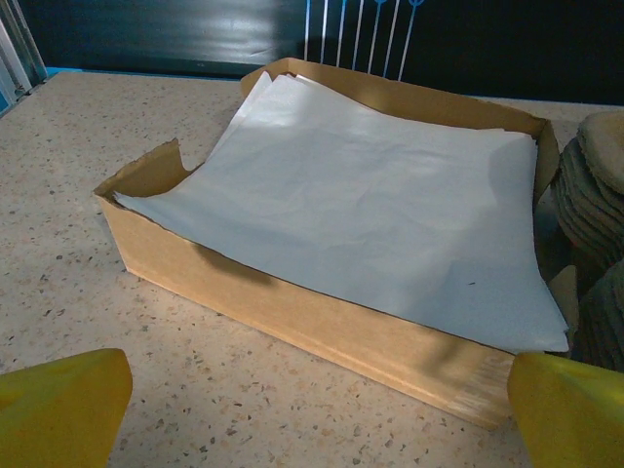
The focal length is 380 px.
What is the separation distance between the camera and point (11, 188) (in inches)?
10.33

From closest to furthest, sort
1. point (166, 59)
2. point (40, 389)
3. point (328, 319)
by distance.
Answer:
point (40, 389) → point (328, 319) → point (166, 59)

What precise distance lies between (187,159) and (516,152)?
24.2 cm

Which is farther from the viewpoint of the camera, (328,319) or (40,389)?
(328,319)

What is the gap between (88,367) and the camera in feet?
0.262

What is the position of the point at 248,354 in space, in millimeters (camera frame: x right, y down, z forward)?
(-31, 59, 185)

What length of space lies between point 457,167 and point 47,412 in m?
0.248

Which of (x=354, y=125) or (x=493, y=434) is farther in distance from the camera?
(x=354, y=125)

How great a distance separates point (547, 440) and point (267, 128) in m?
0.239

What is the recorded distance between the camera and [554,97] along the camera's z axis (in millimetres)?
456

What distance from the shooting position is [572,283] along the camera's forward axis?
0.157 metres

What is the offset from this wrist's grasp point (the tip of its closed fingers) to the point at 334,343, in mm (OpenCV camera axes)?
(9, 15, 75)

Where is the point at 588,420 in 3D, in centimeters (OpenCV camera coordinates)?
(4.9, 3.3, 6.7)

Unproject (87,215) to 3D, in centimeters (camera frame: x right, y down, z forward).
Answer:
(-14.7, -1.1, 24.7)

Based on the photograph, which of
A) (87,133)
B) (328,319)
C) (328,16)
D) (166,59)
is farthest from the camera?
(166,59)

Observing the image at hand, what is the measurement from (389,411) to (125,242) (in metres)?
0.149

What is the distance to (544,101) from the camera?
0.426 m

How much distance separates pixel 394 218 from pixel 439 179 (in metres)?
0.053

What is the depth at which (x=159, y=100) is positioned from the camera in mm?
369

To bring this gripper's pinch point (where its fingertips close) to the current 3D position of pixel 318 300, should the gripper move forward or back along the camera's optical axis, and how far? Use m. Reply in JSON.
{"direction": "forward", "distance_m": 0.054}

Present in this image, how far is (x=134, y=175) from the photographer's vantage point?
193 millimetres

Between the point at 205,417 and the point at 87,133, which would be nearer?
the point at 205,417

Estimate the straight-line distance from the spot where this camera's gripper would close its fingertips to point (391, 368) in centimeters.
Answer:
8.2

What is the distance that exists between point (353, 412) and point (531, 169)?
19.4cm

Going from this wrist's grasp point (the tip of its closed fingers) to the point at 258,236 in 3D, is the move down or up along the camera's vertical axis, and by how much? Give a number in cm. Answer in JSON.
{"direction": "up", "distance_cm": 3.3}

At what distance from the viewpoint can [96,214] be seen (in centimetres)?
24.9

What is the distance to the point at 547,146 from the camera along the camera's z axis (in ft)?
0.810
